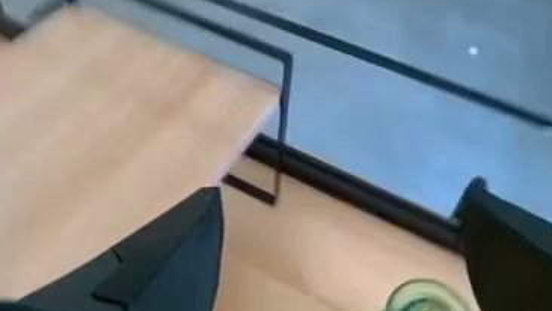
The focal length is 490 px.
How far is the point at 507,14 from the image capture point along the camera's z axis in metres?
2.16

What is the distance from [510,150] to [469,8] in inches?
33.93

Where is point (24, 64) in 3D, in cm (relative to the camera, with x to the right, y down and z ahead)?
(-18.3, -6.7, 36.0)

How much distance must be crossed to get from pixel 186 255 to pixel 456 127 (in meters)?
1.76

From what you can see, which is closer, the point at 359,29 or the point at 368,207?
the point at 368,207

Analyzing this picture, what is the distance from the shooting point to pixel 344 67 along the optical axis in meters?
1.89

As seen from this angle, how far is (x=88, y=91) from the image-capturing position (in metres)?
0.34

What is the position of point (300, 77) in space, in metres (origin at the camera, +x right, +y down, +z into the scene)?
(0.097, -0.296, 1.838)

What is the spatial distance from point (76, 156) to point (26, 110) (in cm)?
5.6

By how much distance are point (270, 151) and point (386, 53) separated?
5.209ft

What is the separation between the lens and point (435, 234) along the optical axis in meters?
0.44

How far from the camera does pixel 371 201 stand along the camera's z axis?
0.46 m

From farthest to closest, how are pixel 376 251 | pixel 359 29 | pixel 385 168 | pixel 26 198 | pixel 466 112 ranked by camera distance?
1. pixel 359 29
2. pixel 466 112
3. pixel 385 168
4. pixel 376 251
5. pixel 26 198

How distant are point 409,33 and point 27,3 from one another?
63.81 inches

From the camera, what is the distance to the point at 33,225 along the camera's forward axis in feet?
0.91

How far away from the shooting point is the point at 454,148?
163.9cm

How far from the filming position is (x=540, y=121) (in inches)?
68.42

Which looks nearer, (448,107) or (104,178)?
(104,178)

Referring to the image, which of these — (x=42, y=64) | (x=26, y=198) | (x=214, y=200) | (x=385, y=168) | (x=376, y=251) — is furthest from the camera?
(x=385, y=168)

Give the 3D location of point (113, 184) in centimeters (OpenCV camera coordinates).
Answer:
(-9.6, 1.7, 29.8)

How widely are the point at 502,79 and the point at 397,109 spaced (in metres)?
0.50

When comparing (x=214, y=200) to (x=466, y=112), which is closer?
(x=214, y=200)

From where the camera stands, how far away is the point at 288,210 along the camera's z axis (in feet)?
1.52
